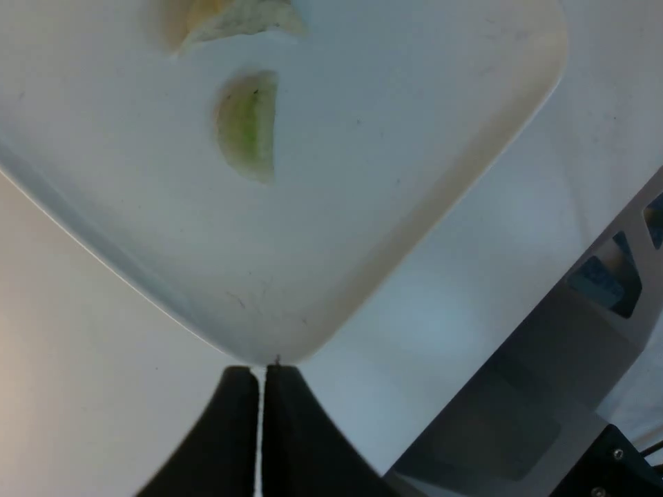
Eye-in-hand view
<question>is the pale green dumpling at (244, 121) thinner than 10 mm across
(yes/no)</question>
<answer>No.</answer>
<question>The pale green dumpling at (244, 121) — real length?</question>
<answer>44 mm.</answer>
